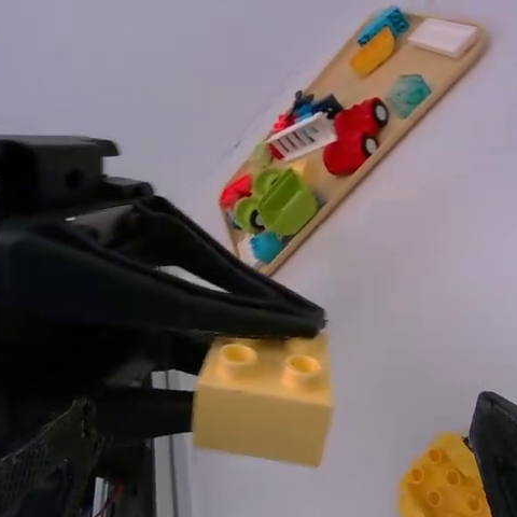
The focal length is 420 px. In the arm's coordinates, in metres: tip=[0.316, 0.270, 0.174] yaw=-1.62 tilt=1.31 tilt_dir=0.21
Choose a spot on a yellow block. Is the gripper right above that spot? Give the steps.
Yellow block: pixel (263, 414)
Spot straight below the gripper: (287, 419)
Error right in the image ≈ -0.005 m
Error up in the image ≈ 0.002 m
Image right, in the arm's axes = (cos(yaw), sin(yaw)) = (cos(-1.62), sin(-1.62)) = (-0.049, -0.999)
Image up, in the arm's axes = (-sin(yaw), cos(yaw)) = (0.999, -0.049)
Move = error right * image right + error up * image up = -0.005 * (-0.049, -0.999) + 0.002 * (0.999, -0.049) = (0.002, 0.005) m
New position = tip + move = (0.316, 0.270) + (0.002, 0.005) = (0.318, 0.275) m
Distance to move = sqrt(0.002^2 + 0.005^2) = 0.005 m
Lined up (within 0.02 m)? 0.005 < 0.02, so yes
